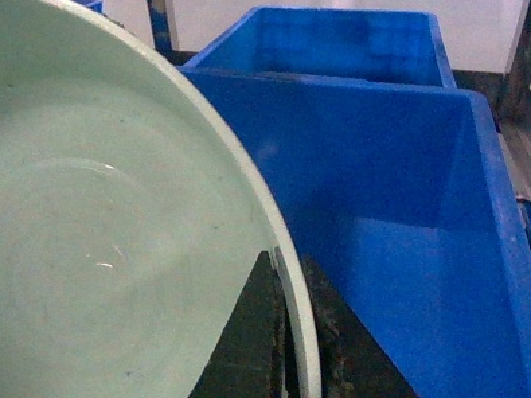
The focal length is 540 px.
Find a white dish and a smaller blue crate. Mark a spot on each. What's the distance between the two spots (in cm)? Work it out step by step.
White dish: pixel (35, 223), depth ≈ 12.1 cm
Smaller blue crate: pixel (367, 45), depth ≈ 97.9 cm
Gap in the image plane ≈ 35.0 cm
Depth gap = 97.9 - 12.1 = 85.8 cm
Distance = sqrt(gap in the image plane^2 + depth gap^2) = sqrt(35.0^2 + 85.8^2) = 92.7 cm
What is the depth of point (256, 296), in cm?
8.1
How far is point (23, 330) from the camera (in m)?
0.123
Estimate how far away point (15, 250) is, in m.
0.122
